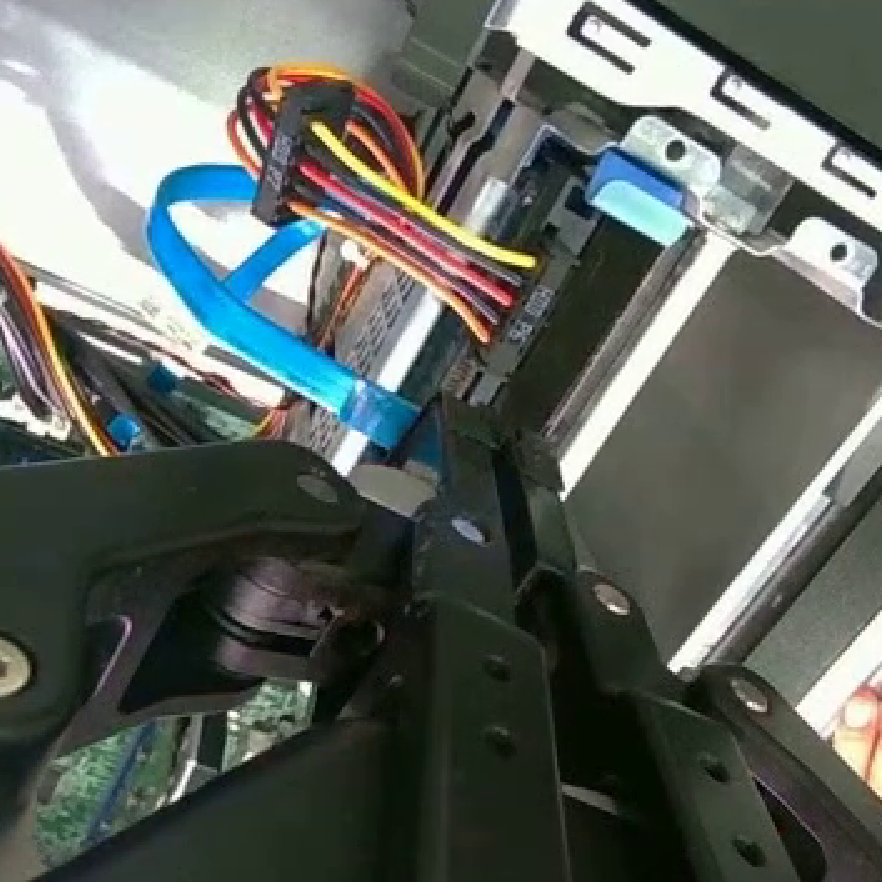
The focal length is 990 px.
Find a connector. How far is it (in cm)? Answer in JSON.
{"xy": [326, 103], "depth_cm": 16.3}
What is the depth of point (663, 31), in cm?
14.2
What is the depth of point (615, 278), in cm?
17.7
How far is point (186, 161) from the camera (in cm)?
30.6
